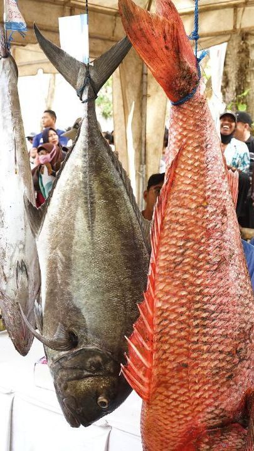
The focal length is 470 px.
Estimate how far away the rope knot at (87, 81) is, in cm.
136.2
